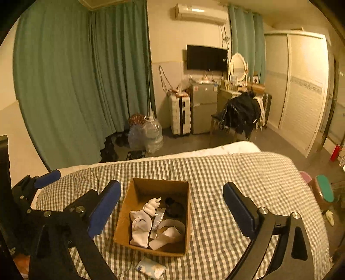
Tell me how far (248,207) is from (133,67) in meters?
2.33

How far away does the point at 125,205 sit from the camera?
350mm

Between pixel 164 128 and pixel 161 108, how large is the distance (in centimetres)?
35.1

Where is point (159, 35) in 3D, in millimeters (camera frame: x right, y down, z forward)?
(-198, -1735, 1578)

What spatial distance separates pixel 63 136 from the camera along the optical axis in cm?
92.5

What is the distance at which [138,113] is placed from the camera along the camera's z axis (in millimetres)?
2311

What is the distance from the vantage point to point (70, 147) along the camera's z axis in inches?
41.26

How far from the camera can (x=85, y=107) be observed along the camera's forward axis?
1403 millimetres

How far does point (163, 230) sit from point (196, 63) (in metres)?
2.22

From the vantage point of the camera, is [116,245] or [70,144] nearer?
[116,245]

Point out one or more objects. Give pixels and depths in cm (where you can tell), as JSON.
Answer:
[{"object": "checked bedspread", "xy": [247, 172], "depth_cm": 52.6}, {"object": "small pale packet", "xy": [150, 268]}, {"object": "flat wrapper", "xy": [158, 218], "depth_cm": 38.4}]

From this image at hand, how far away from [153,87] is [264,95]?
6.607ft

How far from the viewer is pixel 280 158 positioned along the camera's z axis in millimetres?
573

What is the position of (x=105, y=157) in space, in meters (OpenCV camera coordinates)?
(-0.912, 0.178, 1.676)

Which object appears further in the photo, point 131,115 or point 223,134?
point 131,115

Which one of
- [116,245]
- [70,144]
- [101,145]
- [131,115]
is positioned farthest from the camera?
[131,115]

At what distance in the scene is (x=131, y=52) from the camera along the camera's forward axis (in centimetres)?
171.5

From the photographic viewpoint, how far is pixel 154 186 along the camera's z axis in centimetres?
41.9
